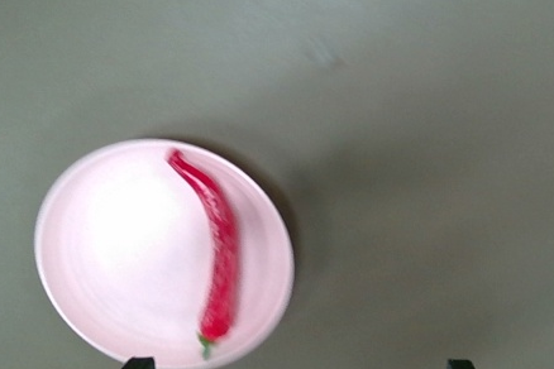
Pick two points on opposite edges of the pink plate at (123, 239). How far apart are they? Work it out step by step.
Actual size ~ 19.9 cm
Opposite edges: (36, 222), (291, 287)
Size in pixels = sqrt((291 - 36)**2 + (287 - 222)**2) = 263 px
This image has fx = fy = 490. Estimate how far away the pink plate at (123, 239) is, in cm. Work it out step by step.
Distance from the camera = focal length * actual size / size in pixels = 490 * 19.9 / 263 = 37.1 cm
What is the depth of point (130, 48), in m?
0.354
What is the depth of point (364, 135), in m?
0.378
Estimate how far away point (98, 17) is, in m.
0.347
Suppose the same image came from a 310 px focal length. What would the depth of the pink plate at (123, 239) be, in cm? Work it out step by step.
Distance from the camera = focal length * actual size / size in pixels = 310 * 19.9 / 263 = 23.5 cm
